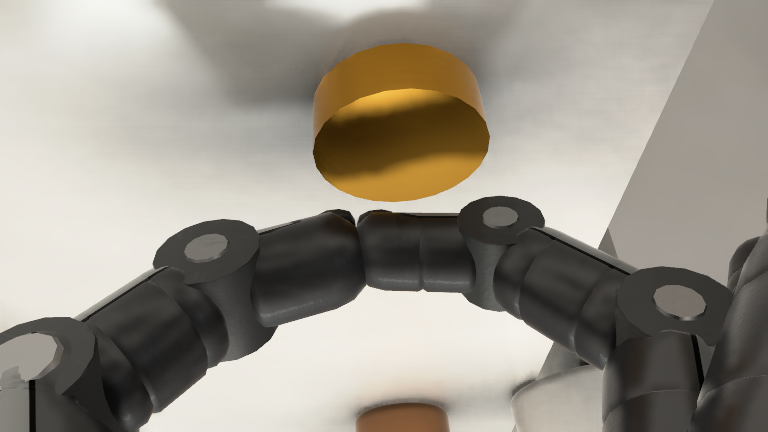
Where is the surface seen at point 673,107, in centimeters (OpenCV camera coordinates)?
(15.1, -5.7, 31.4)

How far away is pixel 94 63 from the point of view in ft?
0.371

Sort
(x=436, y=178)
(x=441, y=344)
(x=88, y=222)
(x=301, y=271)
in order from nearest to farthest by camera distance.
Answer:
(x=301, y=271) → (x=436, y=178) → (x=88, y=222) → (x=441, y=344)

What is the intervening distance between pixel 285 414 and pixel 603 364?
0.258 m

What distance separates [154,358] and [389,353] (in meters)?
0.169

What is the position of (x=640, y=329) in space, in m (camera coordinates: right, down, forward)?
(0.036, 0.016, 0.085)

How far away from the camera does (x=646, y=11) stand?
0.368 feet

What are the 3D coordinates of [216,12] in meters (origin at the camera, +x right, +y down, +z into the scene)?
(-0.029, -0.036, 0.105)

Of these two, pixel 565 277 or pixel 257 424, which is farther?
pixel 257 424

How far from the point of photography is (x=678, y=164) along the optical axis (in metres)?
0.294

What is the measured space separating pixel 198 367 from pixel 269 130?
0.054 m

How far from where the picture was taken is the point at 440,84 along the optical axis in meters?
0.110

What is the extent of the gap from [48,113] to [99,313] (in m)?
0.051

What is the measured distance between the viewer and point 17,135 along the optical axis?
128mm

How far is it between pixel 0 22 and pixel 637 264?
9.77 inches

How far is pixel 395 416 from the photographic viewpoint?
0.311 metres

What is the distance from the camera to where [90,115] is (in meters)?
0.124

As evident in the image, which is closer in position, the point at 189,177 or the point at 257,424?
the point at 189,177

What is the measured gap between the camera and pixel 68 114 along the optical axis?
0.124 m

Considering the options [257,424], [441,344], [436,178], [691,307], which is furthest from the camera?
[257,424]

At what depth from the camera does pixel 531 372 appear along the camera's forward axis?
0.958 feet

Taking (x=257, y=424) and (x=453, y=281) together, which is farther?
(x=257, y=424)

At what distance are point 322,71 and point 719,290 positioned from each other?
0.079 metres
